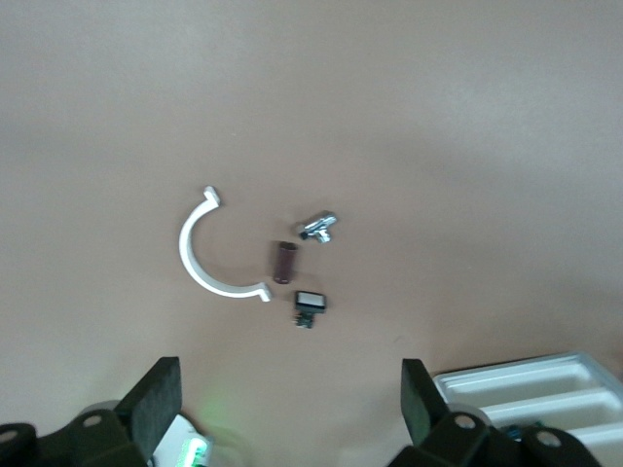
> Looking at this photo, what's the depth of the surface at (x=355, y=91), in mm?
About 512 mm.
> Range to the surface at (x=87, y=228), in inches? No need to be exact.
About 22 in.
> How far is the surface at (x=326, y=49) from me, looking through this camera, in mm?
About 490 mm.
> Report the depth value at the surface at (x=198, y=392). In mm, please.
About 693 mm.
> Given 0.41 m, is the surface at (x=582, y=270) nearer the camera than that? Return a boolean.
False
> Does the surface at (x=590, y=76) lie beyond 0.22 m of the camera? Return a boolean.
True
